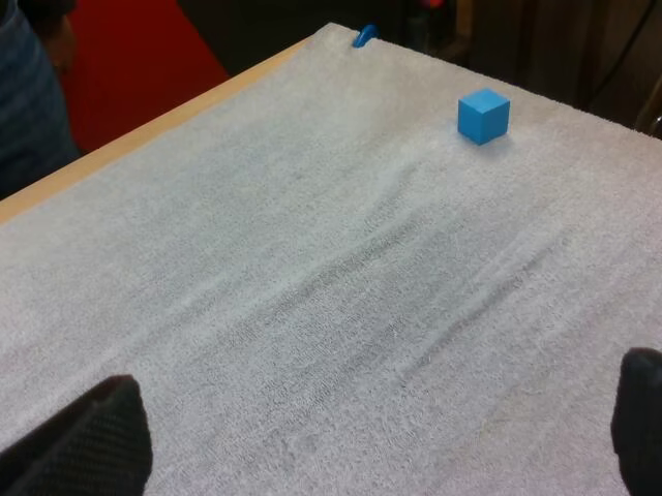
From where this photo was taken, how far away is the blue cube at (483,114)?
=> ~67 cm
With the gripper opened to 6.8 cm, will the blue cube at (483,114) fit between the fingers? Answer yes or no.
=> Yes
